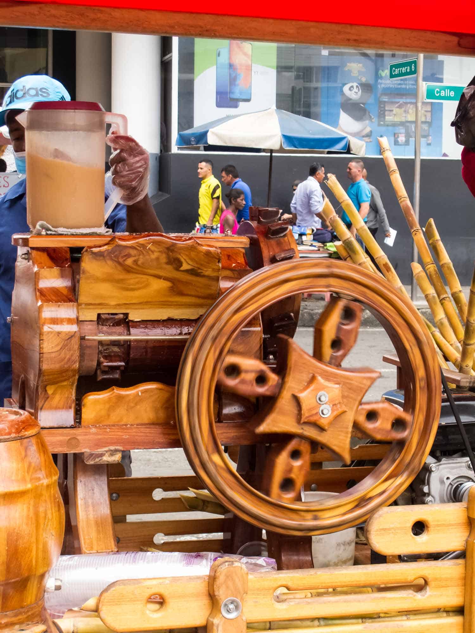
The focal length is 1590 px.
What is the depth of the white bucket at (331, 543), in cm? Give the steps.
Endpoints: (326, 491), (337, 567)
Physical size ≈ 15.7 cm
Size in the image = √((337 − 326)² + (567 − 491)²) = 77 px
Distance from the camera = focal length × physical size ÷ size in the image = 1590 × 15.7 ÷ 77 = 324.2 cm
